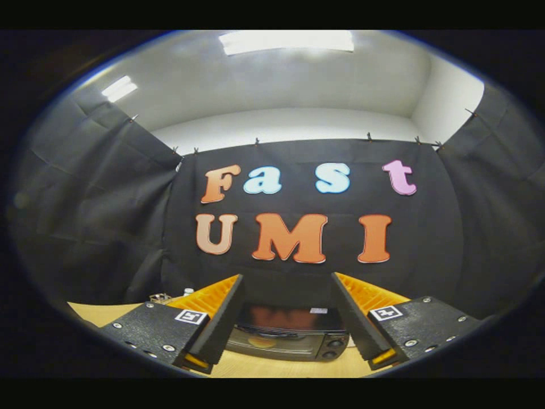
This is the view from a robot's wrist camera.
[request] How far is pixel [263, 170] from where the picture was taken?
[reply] 1.207 meters
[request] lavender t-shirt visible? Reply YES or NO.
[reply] NO
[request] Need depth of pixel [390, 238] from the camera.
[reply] 0.843 meters
